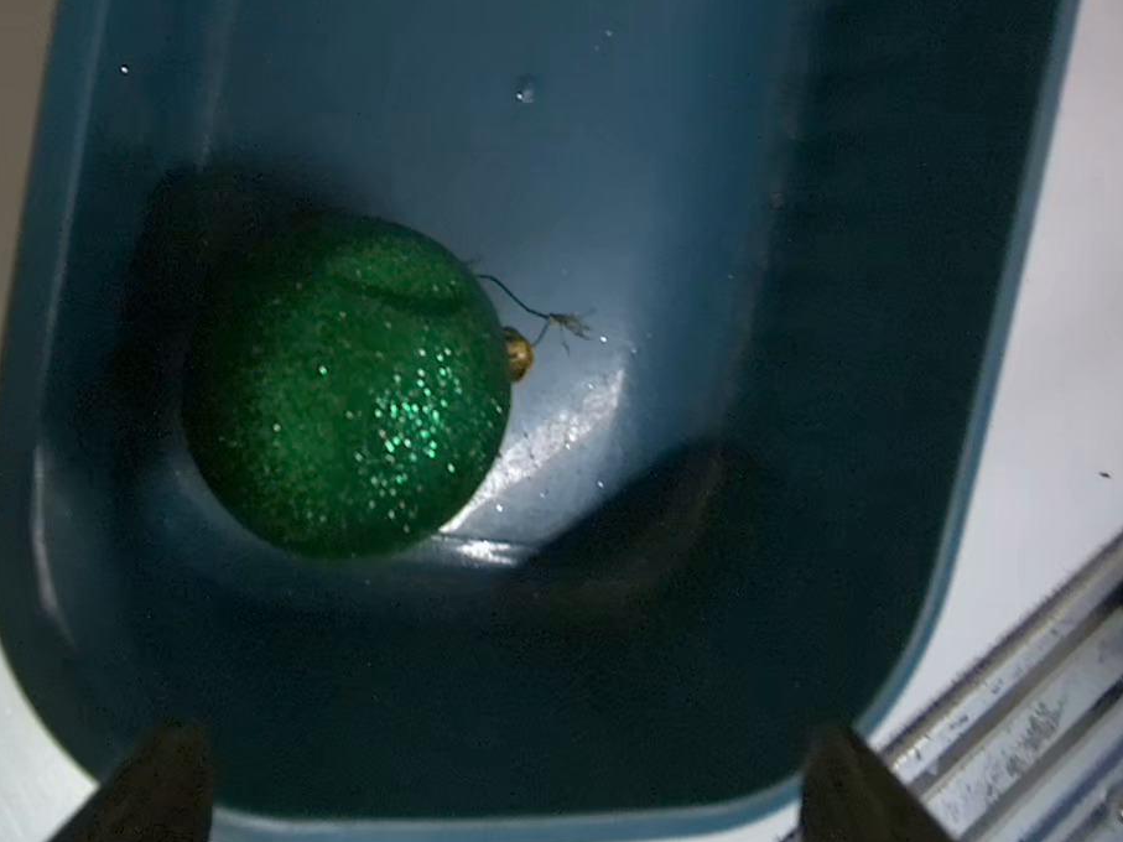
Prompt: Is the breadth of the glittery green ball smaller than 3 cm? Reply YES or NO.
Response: NO

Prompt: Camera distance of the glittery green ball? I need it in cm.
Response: 13.3 cm

